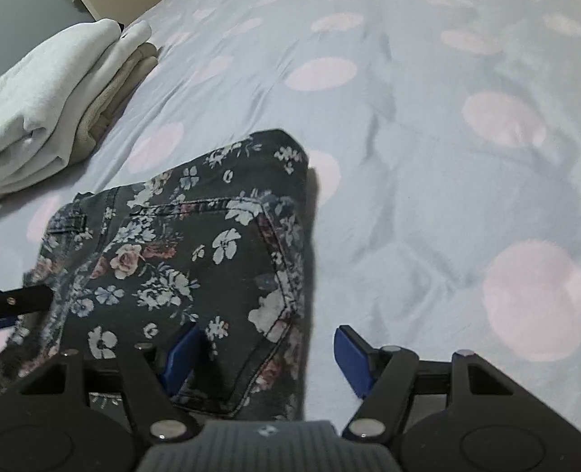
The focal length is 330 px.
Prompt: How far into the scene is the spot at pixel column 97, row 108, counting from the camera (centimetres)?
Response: 38.4cm

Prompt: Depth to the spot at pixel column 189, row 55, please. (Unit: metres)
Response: 0.485m

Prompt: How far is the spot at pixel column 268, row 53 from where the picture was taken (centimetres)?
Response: 39.0cm

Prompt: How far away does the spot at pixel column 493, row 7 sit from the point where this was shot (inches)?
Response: 13.3in

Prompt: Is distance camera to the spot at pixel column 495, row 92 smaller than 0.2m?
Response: No

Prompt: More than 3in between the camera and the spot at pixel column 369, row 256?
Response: Yes

